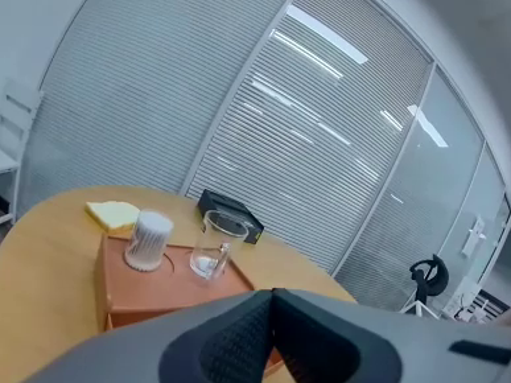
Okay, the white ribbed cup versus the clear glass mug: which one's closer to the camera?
the white ribbed cup
